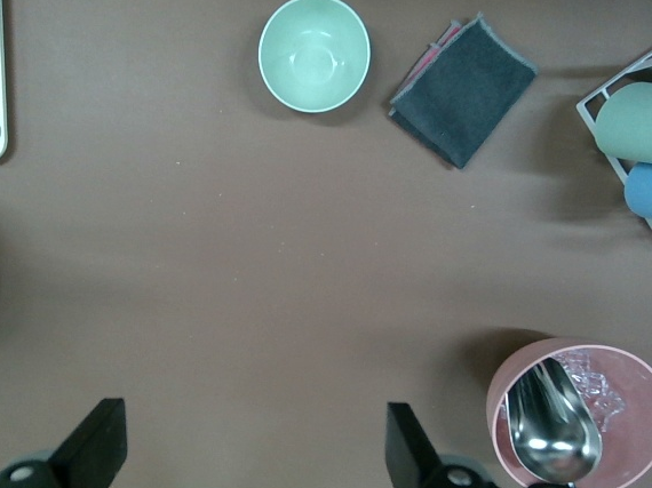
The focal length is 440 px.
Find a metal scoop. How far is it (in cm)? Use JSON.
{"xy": [554, 431], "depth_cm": 52.9}
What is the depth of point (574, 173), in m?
0.541
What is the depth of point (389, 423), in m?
0.143
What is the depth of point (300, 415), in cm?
61.9
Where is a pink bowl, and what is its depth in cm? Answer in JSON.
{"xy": [627, 444], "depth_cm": 54.3}
